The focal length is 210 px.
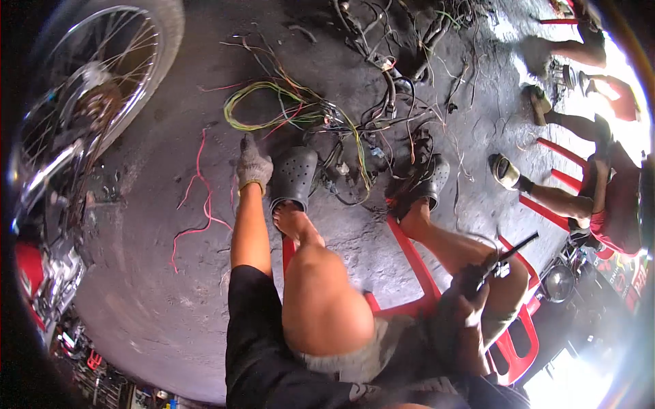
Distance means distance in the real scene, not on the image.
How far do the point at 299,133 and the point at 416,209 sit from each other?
0.460 m

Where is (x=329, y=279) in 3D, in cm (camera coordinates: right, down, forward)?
(-0.4, 8.1, 22.3)

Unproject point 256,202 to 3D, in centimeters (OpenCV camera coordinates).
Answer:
(-15.6, -0.8, 40.8)

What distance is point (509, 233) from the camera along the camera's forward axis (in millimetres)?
976

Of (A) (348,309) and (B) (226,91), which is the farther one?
(B) (226,91)

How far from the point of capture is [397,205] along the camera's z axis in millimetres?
709

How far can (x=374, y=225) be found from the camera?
749mm

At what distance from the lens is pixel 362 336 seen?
202mm

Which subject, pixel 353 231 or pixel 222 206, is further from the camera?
pixel 353 231

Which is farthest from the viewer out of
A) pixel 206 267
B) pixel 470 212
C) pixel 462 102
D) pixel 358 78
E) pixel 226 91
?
pixel 470 212

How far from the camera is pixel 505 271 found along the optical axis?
9.35 inches

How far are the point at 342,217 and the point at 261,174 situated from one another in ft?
1.126

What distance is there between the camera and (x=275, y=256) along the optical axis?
732 millimetres

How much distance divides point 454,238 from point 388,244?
34.7 centimetres

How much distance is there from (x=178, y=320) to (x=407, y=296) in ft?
4.556

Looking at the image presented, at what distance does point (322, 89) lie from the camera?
20.76 inches

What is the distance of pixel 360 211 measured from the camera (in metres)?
0.708

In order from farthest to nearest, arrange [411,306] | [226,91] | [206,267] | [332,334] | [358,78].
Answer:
[206,267], [358,78], [226,91], [411,306], [332,334]

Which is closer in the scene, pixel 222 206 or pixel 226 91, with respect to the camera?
pixel 226 91

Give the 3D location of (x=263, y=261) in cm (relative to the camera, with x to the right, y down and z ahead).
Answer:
(-11.9, 9.3, 33.7)

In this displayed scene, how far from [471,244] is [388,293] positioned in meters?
0.614

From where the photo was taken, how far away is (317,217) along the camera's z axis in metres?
0.711

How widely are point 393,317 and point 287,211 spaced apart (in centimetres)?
40.7
